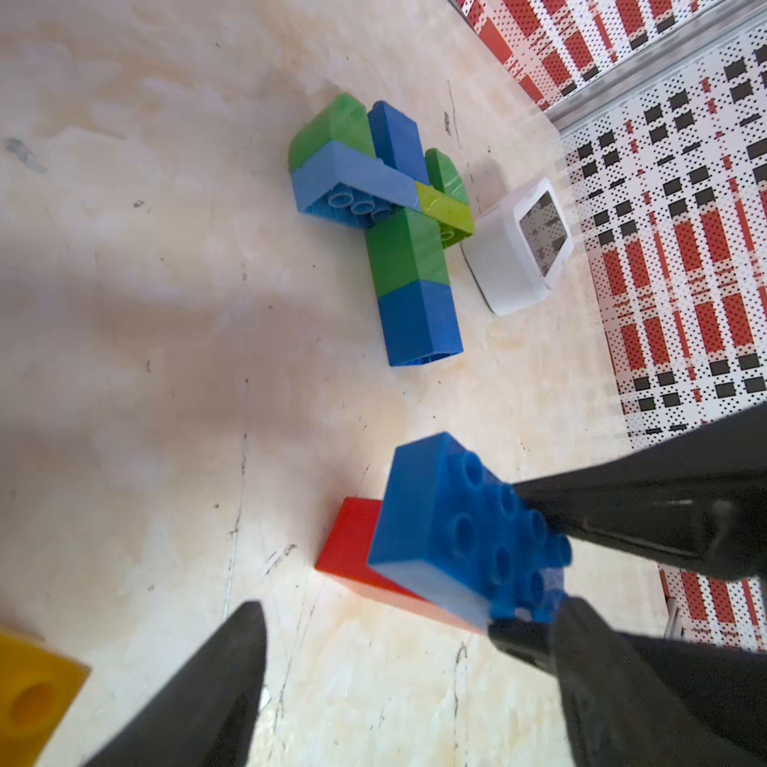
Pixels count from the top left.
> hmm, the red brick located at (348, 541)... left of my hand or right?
Hmm, left.
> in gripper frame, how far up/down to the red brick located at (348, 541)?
The gripper should go 5.3 cm down.
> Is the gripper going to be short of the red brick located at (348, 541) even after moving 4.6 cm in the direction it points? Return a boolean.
True
